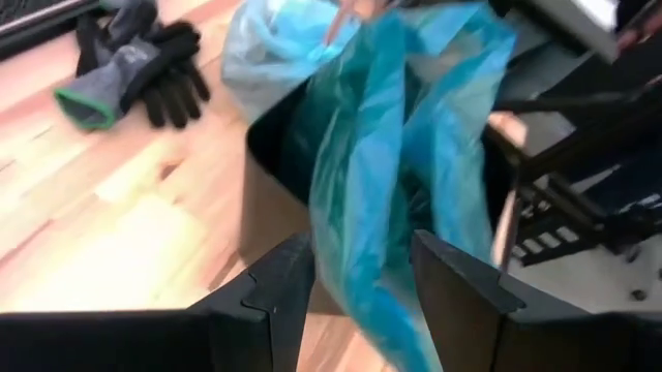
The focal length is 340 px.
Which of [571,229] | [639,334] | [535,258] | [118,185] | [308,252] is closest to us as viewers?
[639,334]

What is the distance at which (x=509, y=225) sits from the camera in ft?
2.10

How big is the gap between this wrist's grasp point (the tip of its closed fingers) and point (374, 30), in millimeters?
140

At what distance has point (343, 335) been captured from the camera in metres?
0.42

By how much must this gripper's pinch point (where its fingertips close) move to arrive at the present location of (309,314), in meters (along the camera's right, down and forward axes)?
(-0.039, 0.134, 0.301)

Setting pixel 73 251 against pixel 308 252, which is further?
pixel 73 251

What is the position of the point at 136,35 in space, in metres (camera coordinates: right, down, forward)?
(-0.272, -0.213, 0.456)

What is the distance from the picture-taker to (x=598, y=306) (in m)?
1.83

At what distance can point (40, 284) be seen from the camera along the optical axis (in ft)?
1.04

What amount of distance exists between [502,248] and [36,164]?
68.4cm

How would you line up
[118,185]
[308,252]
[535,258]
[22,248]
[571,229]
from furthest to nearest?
[535,258]
[571,229]
[118,185]
[22,248]
[308,252]

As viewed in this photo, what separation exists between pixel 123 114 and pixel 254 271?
43.4 centimetres

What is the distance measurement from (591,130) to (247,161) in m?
0.59

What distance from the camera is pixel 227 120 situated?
48.1 cm

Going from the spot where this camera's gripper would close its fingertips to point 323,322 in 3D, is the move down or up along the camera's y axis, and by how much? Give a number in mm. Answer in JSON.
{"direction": "down", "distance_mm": 146}

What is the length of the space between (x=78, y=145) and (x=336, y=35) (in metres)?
0.33

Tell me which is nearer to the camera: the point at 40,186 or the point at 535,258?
the point at 40,186

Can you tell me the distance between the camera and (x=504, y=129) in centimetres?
75.4

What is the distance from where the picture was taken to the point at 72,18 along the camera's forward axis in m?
0.43

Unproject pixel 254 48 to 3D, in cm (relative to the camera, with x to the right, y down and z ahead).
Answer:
(-9.6, -17.3, 40.6)

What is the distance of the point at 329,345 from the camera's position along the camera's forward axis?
0.40 metres

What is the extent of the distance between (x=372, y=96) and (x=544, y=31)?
3.068 feet

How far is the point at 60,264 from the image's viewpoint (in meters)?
0.33

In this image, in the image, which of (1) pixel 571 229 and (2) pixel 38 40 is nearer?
(2) pixel 38 40

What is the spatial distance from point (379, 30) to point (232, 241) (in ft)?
1.01

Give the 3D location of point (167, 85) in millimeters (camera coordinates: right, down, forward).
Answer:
(-221, -139, 441)

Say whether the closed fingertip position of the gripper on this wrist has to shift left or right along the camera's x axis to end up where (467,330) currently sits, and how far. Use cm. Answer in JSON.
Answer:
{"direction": "right", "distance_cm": 1.9}
